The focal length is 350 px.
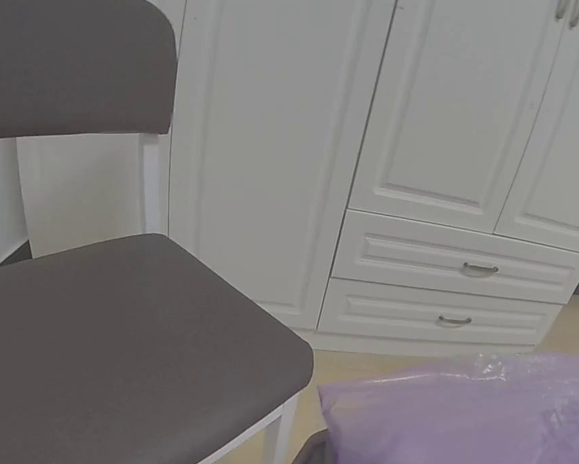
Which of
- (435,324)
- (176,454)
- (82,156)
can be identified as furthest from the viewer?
(435,324)

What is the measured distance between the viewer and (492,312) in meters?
0.918

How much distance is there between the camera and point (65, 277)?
16.24 inches

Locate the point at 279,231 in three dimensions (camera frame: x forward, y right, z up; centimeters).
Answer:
(81.8, -2.3, 0.2)

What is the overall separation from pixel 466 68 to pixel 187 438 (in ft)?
2.610

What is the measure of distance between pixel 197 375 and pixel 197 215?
530 millimetres

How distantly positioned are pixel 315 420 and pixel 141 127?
0.716 m

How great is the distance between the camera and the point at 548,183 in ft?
2.458

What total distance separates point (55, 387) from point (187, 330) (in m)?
0.145

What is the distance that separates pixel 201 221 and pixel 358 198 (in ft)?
1.188

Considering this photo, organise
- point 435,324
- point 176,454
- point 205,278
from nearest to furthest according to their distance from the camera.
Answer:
1. point 176,454
2. point 205,278
3. point 435,324

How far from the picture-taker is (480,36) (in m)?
0.620

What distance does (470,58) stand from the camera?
25.24 inches

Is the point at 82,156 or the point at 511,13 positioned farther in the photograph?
the point at 82,156

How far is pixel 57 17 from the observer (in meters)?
0.363

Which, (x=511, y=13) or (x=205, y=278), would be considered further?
(x=511, y=13)

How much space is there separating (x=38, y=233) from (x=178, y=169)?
0.434m

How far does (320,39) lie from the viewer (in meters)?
0.642

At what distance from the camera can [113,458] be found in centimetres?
22.2

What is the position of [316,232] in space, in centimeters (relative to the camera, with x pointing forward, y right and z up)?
(81.8, 6.2, -0.1)

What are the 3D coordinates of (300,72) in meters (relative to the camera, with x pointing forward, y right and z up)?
(0.670, 0.016, 0.317)

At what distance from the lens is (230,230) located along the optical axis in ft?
2.683

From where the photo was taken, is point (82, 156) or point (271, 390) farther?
point (82, 156)
